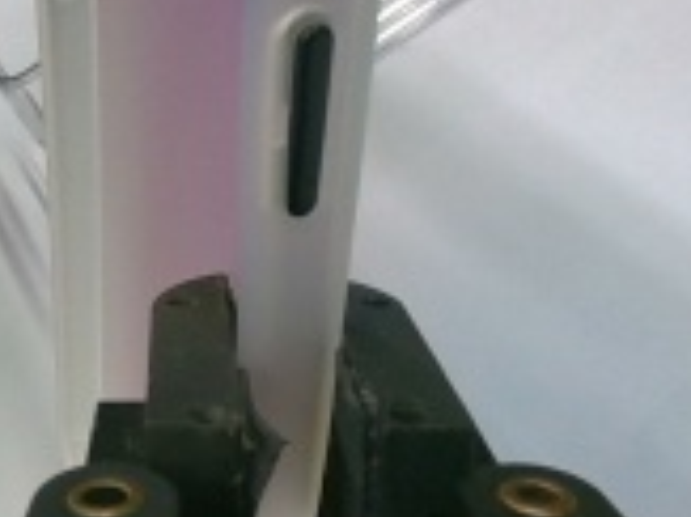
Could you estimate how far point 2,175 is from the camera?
1.173 feet

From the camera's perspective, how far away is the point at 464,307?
0.257m

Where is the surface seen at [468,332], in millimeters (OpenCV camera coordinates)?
(31, 20, 251)

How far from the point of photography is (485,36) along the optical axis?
32.4cm

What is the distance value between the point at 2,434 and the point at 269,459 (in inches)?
8.54

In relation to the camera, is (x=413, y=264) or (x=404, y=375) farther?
(x=413, y=264)

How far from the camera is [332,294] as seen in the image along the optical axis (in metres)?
0.079

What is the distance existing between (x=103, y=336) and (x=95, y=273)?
10 mm

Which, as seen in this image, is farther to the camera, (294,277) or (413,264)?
(413,264)

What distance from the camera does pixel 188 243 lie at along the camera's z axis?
115 millimetres

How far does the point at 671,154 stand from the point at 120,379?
187mm

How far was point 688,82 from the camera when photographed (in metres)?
0.286

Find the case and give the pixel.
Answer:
(209, 48)

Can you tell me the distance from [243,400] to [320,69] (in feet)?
0.098

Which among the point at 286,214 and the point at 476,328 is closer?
the point at 286,214

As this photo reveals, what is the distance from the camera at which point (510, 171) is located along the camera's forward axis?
0.929 feet

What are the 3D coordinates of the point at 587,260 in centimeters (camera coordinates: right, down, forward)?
(6.2, 0.1, 25.6)

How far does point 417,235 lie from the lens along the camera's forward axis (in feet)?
0.909
